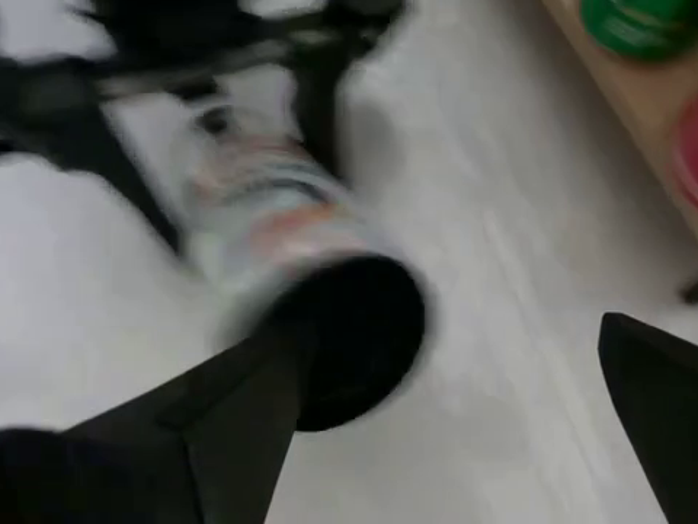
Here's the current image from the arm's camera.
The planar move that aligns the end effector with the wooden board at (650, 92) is 10.0 centimeters right and 5.3 centimeters up.
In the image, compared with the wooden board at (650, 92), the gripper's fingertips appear lower.
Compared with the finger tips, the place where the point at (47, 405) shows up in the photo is lower.
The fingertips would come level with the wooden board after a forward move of 13.6 centimeters.
